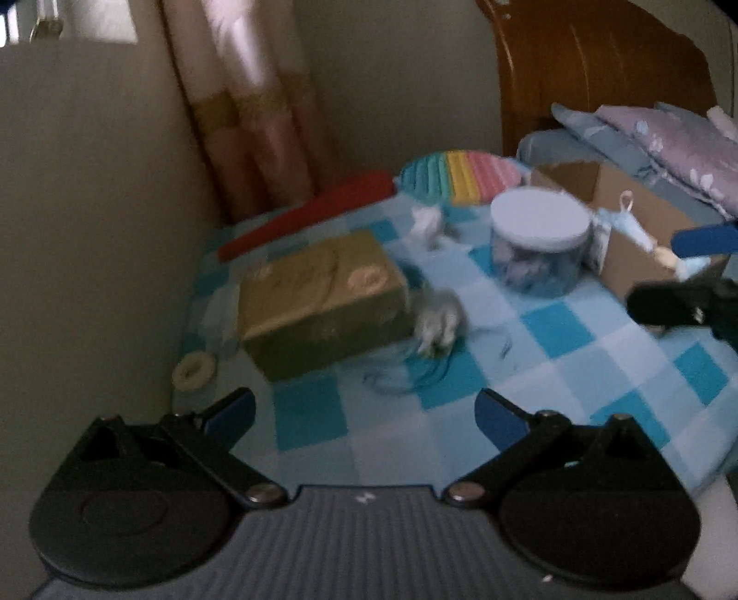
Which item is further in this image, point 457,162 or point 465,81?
point 465,81

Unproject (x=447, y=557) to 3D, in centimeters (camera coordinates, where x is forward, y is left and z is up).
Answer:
(4.1, -1.2, -3.7)

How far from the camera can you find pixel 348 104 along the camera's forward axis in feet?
3.416

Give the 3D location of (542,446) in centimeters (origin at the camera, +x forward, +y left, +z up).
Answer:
(7.3, -4.4, -3.4)

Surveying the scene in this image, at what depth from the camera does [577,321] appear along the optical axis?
0.273 metres

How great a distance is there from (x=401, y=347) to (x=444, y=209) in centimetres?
25.1

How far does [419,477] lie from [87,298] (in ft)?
0.935

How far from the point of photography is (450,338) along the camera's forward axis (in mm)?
269

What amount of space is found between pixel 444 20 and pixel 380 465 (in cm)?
134.1

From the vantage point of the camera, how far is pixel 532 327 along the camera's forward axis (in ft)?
0.921

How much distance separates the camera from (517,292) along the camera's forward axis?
311 mm

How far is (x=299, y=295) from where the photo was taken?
0.891 feet

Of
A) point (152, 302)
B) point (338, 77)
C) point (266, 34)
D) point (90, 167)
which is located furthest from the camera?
point (338, 77)

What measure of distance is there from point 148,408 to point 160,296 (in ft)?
0.444

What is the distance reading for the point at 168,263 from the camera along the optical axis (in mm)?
371

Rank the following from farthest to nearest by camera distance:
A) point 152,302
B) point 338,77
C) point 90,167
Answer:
point 338,77, point 152,302, point 90,167

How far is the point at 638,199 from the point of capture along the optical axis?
31.7cm

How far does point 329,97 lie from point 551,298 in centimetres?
105.6

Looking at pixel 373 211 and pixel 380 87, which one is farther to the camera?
pixel 380 87

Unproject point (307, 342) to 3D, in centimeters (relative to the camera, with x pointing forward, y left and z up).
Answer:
(27.0, 4.6, -2.6)

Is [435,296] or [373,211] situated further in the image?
[373,211]

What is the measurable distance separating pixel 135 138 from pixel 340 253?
31.0 centimetres

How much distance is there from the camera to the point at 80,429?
162mm
